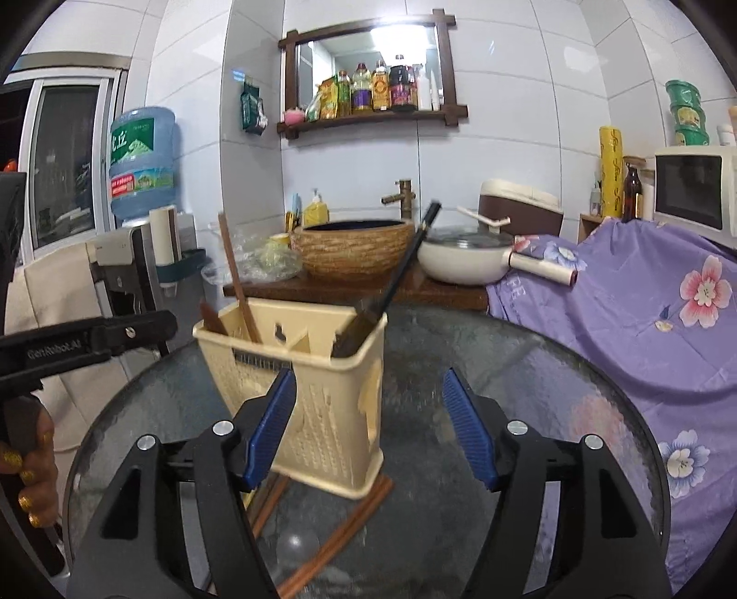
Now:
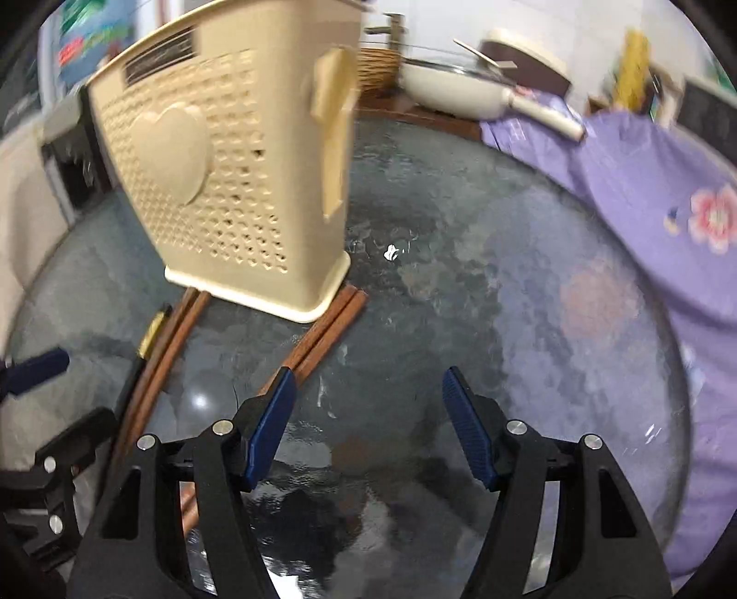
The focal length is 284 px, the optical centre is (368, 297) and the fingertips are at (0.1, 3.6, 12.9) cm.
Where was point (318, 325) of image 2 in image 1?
[364, 501]
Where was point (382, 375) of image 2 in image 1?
[411, 519]
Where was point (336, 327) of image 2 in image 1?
[376, 500]
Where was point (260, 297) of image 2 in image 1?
[325, 483]
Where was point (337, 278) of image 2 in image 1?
[376, 469]
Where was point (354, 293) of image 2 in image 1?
[387, 479]
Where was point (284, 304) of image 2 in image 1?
[341, 487]
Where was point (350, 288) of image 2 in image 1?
[384, 476]
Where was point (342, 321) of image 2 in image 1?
[380, 496]
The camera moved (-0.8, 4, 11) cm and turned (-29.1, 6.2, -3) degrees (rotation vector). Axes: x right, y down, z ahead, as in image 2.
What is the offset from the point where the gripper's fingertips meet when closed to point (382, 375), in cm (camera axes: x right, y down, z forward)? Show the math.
Match in image 1: (411, 519)
Lens distortion: too large to triangulate
Depth ≈ 14.0 cm
Right of the camera = (x - centre x) · depth / focal length = (382 - 368) · 14.0 / 284 = 0.7 cm
Down from the camera = (y - centre y) · depth / focal length = (375 - 297) · 14.0 / 284 = 3.8 cm
From the fingertips = (right, down, depth) - fingertips = (0.7, 3.8, 14.0) - (0.1, 3.6, 12.9) = (0.6, 0.2, 1.1) cm
If I closed now, would that point be between the fingertips? maybe
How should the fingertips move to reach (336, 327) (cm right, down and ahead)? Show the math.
Match in image 1: (376, 500)
Lens distortion: too large to triangulate
Depth ≈ 14.9 cm
Right of the camera = (x - centre x) · depth / focal length = (336 - 368) · 14.9 / 284 = -1.7 cm
Down from the camera = (y - centre y) · depth / focal length = (327 - 297) · 14.9 / 284 = 1.6 cm
From the fingertips = (right, down, depth) - fingertips = (-1.7, 1.6, 14.9) - (0.1, 3.6, 12.9) = (-1.8, -2.0, 2.0) cm
If I closed now, would that point be between the fingertips? no
